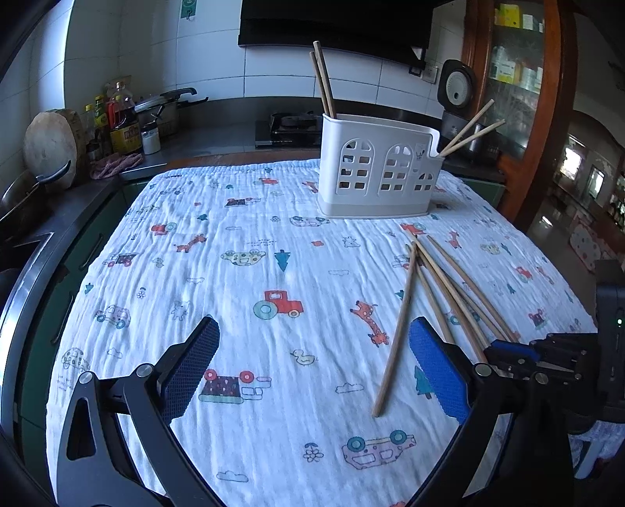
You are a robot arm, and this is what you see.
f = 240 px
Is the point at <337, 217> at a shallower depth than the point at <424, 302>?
No
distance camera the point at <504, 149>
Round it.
85 centimeters
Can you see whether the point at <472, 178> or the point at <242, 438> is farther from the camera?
The point at <472, 178>
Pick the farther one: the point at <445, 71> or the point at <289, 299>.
The point at <445, 71>
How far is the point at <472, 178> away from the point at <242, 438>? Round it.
106 centimeters
